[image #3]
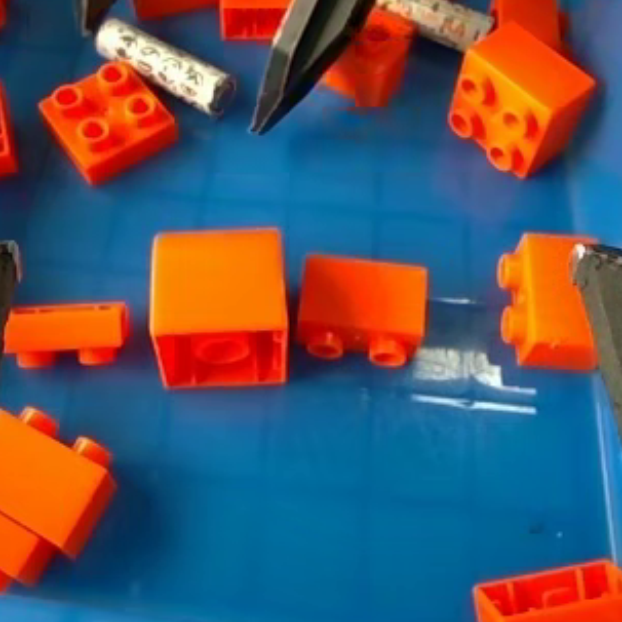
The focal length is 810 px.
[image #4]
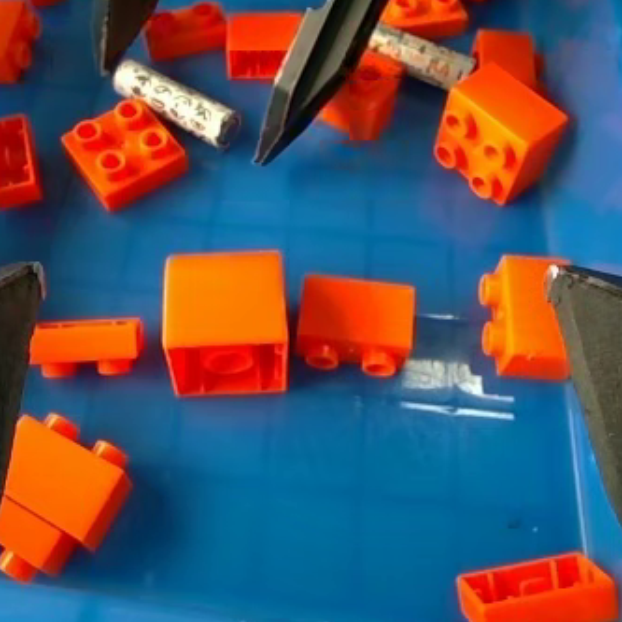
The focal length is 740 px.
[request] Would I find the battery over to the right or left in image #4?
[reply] left
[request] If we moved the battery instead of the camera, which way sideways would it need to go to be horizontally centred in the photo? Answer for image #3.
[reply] right
